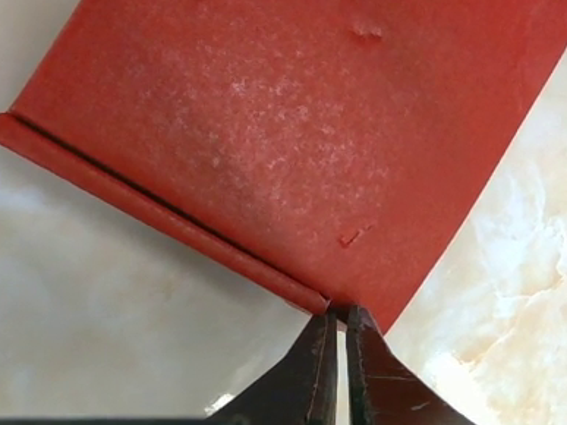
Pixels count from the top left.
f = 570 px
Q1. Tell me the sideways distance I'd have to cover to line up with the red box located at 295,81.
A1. Best guess: 0.4 in to the left.

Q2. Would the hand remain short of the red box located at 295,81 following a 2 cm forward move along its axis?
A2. yep

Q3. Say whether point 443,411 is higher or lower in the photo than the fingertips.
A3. In the photo, point 443,411 appears lower than the fingertips.

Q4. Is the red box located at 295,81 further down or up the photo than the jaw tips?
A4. In the photo, the red box located at 295,81 appears further up.

